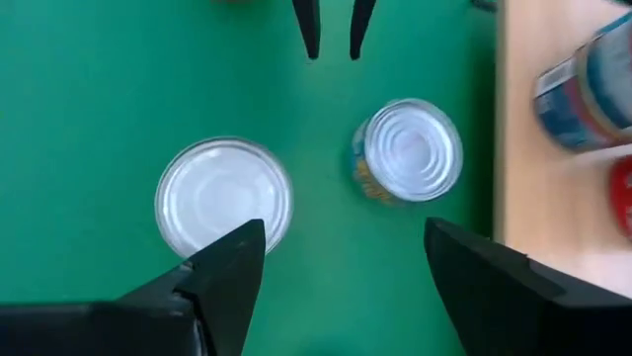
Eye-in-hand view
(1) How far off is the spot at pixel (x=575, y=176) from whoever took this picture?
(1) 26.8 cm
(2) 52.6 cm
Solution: 1
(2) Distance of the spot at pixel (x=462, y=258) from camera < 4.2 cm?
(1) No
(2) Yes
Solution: 1
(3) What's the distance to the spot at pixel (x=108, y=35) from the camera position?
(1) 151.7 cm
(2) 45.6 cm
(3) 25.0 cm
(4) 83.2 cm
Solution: 3
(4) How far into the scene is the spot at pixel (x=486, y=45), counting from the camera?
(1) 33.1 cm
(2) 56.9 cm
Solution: 1
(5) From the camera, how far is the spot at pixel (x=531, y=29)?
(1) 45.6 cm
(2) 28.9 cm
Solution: 2
